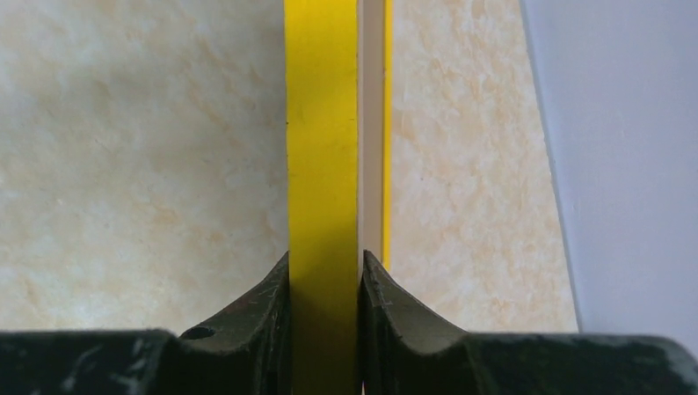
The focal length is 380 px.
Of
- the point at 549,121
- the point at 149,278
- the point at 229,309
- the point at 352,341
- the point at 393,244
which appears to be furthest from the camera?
the point at 549,121

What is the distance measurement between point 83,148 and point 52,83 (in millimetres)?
53

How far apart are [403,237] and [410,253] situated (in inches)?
1.03

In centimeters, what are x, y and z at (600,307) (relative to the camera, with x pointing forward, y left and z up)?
(66.8, -44.3, -19.3)

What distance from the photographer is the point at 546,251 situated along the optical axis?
616 millimetres

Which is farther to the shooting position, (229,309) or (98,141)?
(98,141)

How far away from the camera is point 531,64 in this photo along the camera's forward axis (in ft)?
1.868

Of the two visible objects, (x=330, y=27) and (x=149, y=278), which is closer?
(x=330, y=27)

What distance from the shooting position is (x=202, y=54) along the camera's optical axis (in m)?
0.339

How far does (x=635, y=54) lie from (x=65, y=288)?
0.661m

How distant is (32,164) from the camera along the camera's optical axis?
28.6 centimetres

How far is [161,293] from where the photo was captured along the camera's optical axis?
340 mm

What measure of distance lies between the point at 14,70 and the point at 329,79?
0.307 m

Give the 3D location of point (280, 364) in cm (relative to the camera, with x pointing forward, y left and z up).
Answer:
(8.5, 1.5, -3.8)

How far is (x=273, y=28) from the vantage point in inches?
14.48

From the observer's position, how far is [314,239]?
10.6cm

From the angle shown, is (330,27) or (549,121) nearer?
(330,27)

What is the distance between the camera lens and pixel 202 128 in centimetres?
34.4

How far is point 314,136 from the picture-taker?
0.340 feet

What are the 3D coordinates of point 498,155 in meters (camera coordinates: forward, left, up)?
(0.540, -0.211, 0.059)

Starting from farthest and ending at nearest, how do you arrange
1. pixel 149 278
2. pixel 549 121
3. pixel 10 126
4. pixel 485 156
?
1. pixel 549 121
2. pixel 485 156
3. pixel 149 278
4. pixel 10 126

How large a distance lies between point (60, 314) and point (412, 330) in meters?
0.347

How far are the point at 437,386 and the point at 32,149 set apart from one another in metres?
0.354
